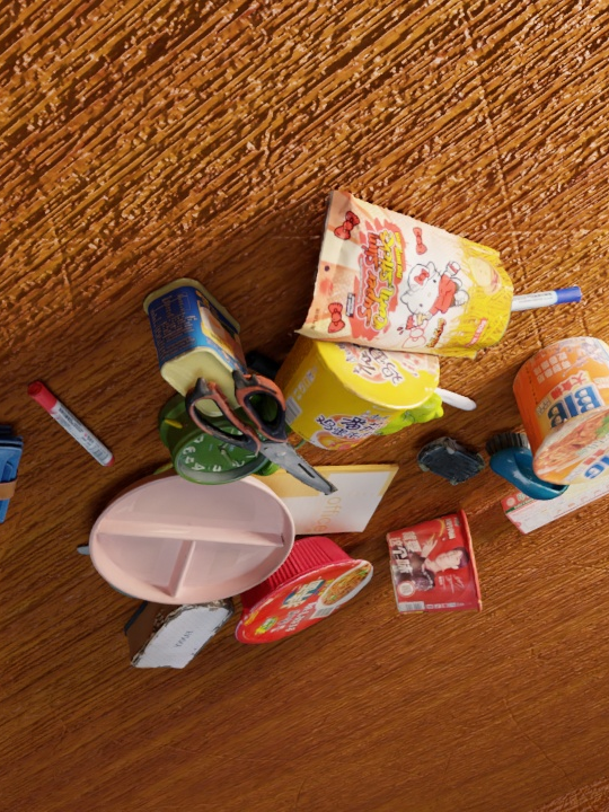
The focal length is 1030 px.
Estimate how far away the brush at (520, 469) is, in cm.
128.6
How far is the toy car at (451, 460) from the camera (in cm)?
124.6
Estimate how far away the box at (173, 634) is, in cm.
135.1
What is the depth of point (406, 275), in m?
0.901
